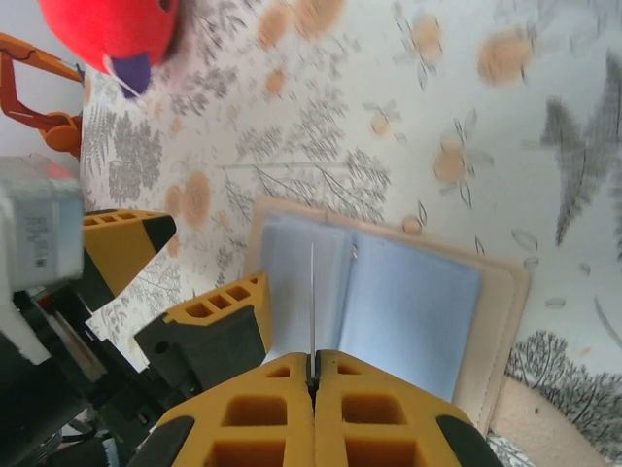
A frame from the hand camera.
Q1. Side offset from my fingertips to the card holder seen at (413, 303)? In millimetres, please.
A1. For the card holder seen at (413, 303): 44mm right.

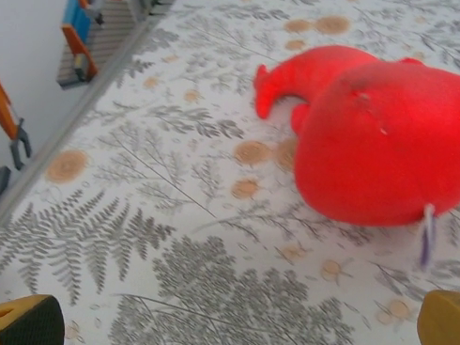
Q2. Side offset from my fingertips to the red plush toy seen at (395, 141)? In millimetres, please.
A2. For the red plush toy seen at (395, 141): 85mm right.

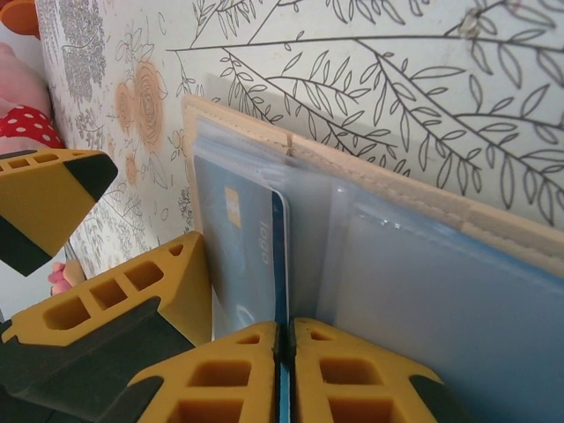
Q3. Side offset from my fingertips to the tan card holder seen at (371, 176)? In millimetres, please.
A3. For the tan card holder seen at (371, 176): 19mm right.

